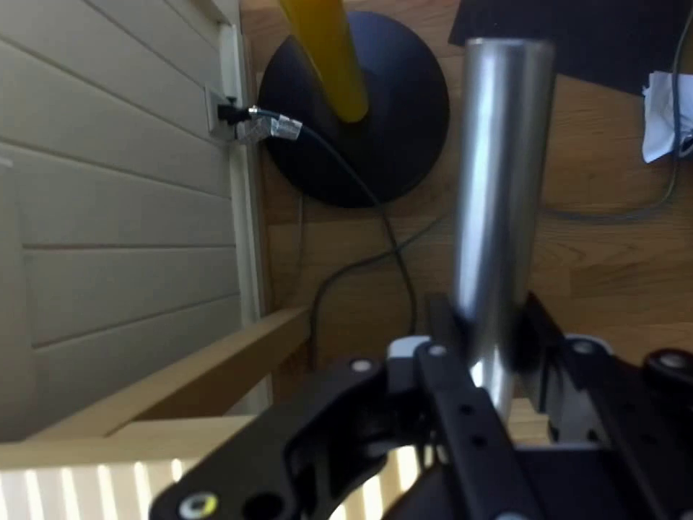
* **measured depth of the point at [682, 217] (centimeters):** 92
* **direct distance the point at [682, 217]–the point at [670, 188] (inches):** 2
